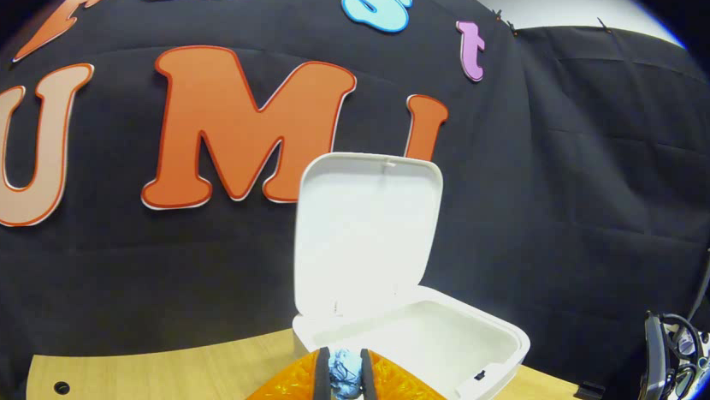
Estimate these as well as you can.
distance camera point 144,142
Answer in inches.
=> 12.9 inches
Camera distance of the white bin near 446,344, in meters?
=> 0.299 meters
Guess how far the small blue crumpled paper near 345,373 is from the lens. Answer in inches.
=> 4.0 inches
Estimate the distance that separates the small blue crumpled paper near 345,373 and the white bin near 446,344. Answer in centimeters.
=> 26.4 centimeters
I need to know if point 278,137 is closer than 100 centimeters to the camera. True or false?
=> true
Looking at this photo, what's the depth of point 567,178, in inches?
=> 26.4 inches
